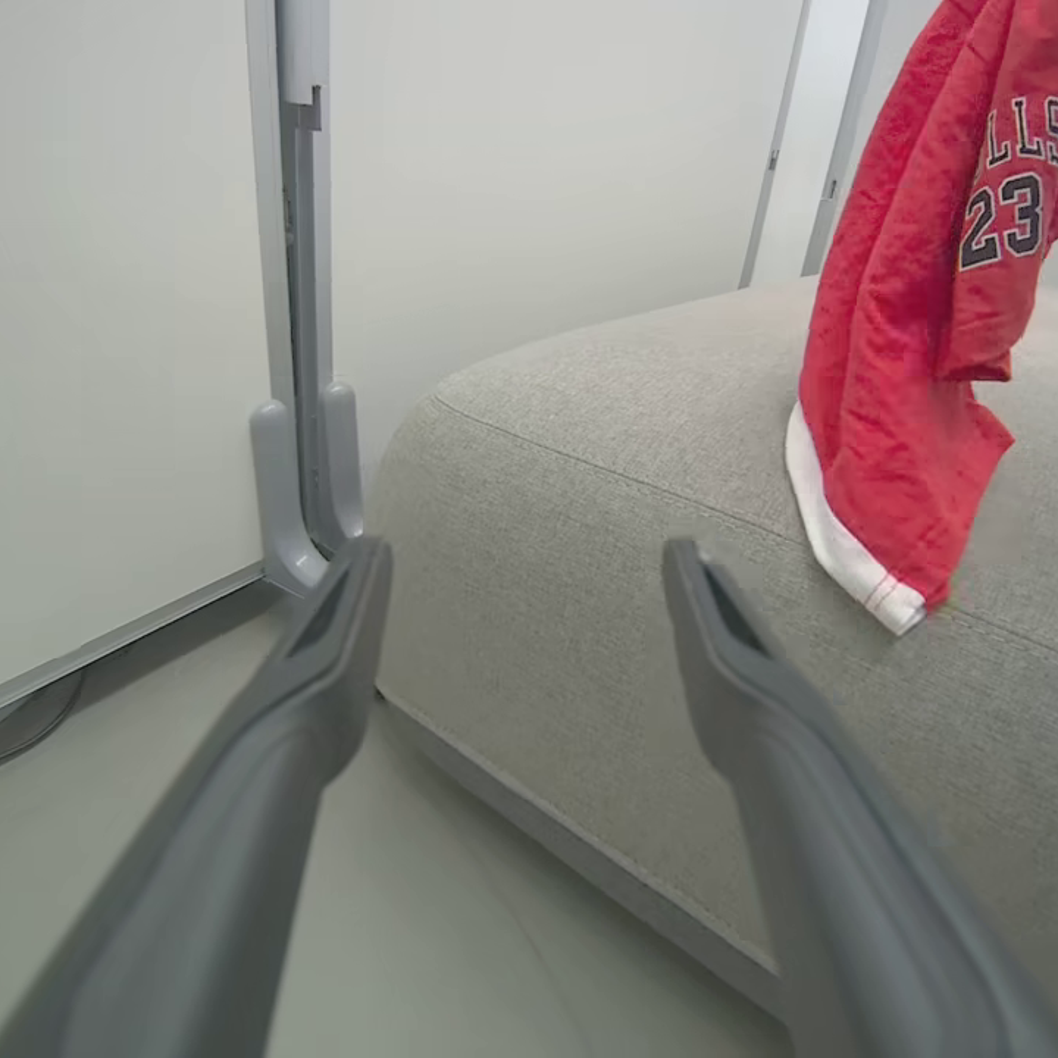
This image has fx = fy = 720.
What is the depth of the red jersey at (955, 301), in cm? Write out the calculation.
Real span ≈ 9.6 cm
Endpoints: (827, 257), (1025, 326)
Apparent span = √((1025 − 827)² + (326 − 257)²) = 210 px
Depth = focal length × real span / apparent span = 720 × 9.6 / 210 = 32.9 cm
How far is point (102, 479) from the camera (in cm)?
54.4
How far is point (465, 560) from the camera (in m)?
0.41
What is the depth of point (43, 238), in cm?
45.3
